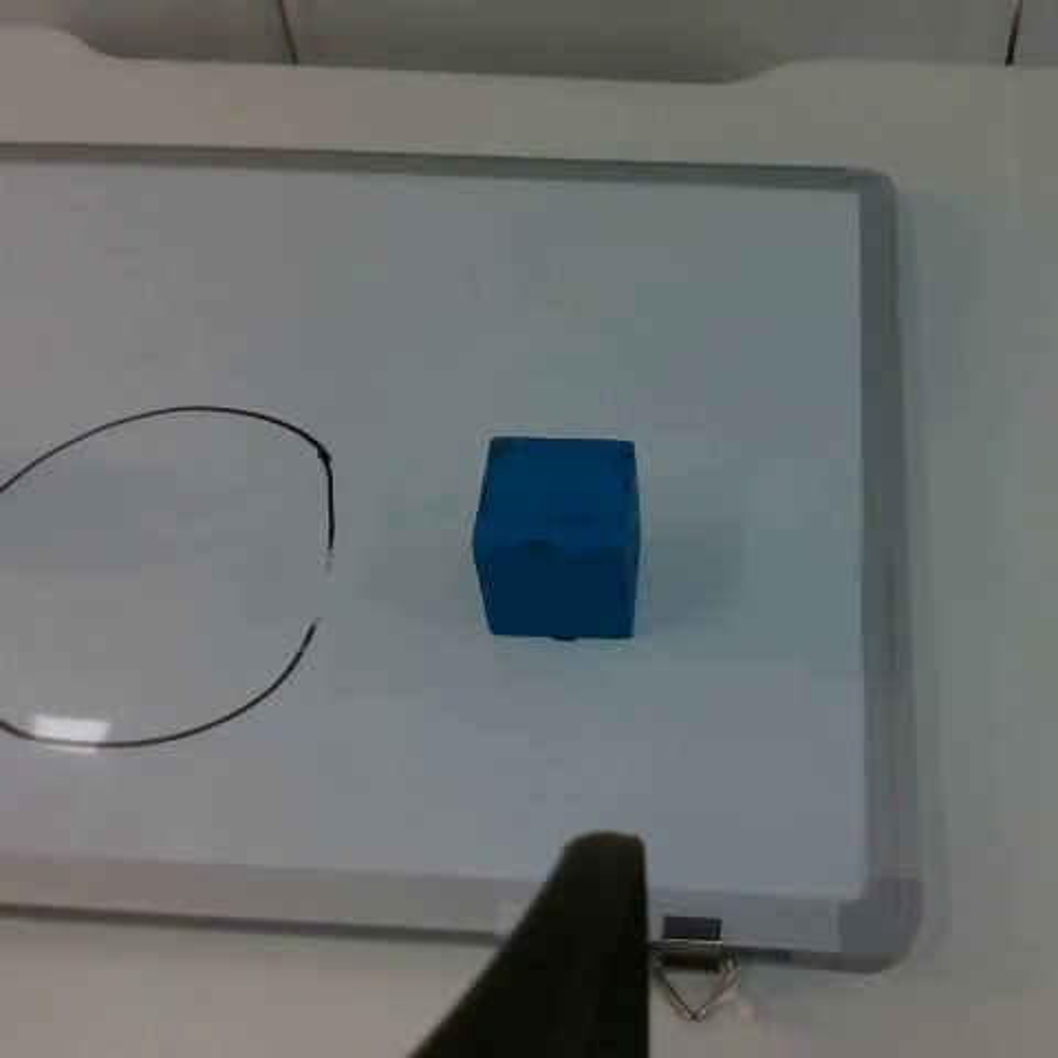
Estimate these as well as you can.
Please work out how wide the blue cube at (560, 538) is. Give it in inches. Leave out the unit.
2
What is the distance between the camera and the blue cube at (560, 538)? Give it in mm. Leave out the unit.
422
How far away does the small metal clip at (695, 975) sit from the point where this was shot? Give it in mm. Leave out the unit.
391
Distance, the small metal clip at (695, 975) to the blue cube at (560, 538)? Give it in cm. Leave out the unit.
14
